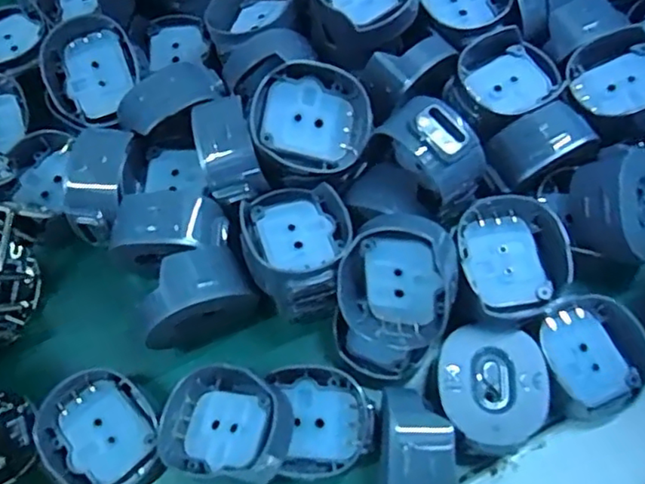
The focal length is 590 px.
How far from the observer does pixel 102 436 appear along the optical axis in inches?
5.39

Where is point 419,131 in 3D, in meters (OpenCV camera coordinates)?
(0.021, -0.023, 0.128)

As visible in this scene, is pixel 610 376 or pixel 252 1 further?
pixel 252 1

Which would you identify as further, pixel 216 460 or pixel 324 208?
pixel 324 208

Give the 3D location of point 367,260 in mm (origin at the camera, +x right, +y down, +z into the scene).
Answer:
(10, 4, 135)

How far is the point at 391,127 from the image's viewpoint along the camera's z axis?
0.13m

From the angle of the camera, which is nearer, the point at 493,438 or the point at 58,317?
the point at 493,438

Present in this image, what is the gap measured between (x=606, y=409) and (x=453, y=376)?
40mm

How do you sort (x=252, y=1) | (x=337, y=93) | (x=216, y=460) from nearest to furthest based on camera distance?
(x=216, y=460)
(x=337, y=93)
(x=252, y=1)

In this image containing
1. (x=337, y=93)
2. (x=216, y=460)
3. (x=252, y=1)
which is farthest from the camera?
(x=252, y=1)

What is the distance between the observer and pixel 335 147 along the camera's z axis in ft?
0.48

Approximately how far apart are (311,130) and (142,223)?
0.05 meters

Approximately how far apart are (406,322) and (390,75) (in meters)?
0.06

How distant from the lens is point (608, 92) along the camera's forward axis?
0.524ft

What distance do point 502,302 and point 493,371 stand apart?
0.053 ft

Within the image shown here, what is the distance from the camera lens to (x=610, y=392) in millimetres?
141

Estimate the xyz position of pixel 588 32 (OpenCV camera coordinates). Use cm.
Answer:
(7.1, -5.6, 16.1)

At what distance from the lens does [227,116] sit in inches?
5.71

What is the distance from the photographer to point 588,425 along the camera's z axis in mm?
142

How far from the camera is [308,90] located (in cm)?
14.5

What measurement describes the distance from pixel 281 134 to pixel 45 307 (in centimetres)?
7.7

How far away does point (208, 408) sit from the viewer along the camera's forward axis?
0.446 feet
